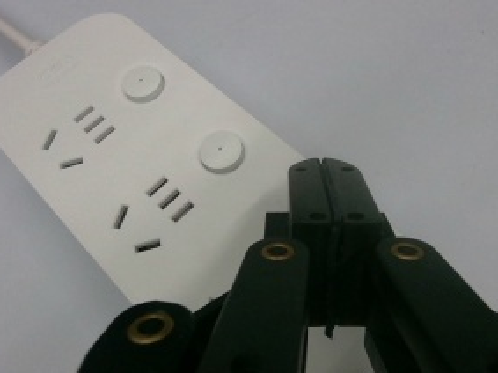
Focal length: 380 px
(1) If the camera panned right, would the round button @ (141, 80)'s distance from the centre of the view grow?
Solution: yes
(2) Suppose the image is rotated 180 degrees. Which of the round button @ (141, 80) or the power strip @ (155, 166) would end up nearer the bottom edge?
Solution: the round button
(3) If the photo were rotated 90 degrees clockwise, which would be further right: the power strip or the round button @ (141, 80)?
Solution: the round button
